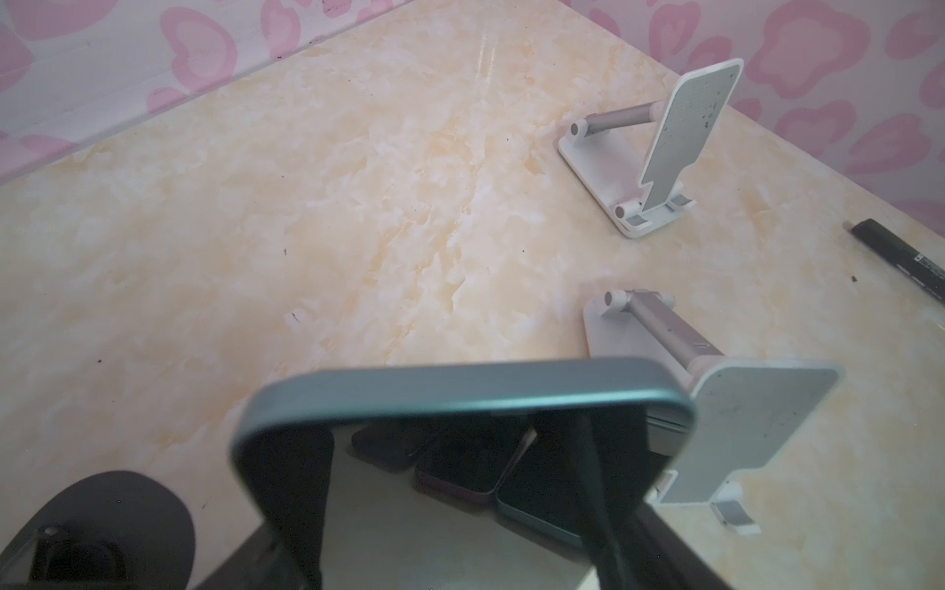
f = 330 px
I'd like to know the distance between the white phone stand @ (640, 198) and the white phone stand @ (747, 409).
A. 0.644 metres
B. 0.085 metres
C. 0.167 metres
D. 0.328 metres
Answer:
C.
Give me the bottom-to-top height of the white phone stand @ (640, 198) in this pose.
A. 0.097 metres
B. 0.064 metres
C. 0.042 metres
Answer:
A.
